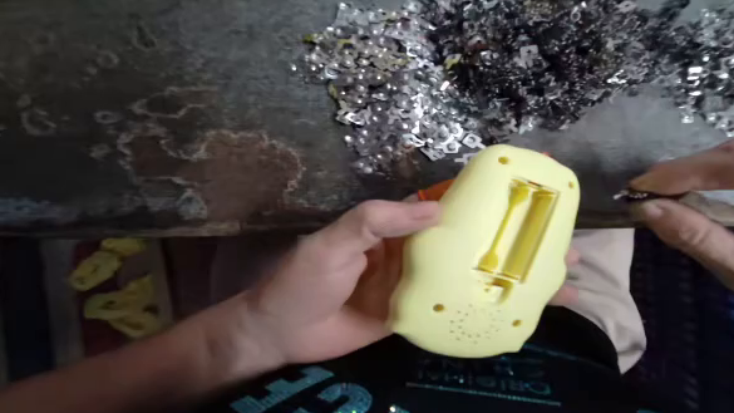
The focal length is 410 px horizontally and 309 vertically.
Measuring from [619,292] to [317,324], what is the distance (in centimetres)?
29.5

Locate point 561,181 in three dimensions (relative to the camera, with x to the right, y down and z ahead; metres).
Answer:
(0.084, -0.014, 0.163)

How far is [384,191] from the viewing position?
0.237 meters

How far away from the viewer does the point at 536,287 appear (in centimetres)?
16.1

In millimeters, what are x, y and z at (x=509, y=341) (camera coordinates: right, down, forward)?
(59, 74, 163)

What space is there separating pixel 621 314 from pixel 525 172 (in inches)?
11.57

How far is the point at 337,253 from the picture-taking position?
164 mm

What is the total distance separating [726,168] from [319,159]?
0.645 ft

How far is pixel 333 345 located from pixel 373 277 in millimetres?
46

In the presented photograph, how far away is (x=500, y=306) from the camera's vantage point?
0.515 feet

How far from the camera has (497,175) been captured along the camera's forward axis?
0.159 m

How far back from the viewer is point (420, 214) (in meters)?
0.155

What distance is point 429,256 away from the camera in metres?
0.155

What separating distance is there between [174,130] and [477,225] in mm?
192

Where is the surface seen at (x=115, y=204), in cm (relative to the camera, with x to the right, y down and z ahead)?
(-13.4, -0.2, 26.0)

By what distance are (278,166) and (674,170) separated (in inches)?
7.88

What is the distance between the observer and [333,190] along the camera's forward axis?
240mm

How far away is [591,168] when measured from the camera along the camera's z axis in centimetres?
22.0
